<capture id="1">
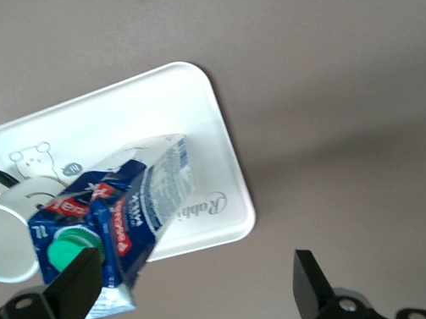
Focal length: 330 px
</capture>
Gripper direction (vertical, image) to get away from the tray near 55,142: down.
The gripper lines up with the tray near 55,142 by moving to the left.
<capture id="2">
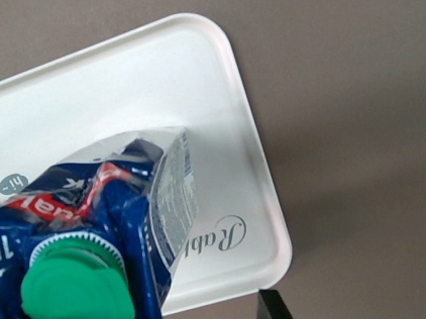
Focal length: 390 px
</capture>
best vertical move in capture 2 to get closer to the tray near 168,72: up
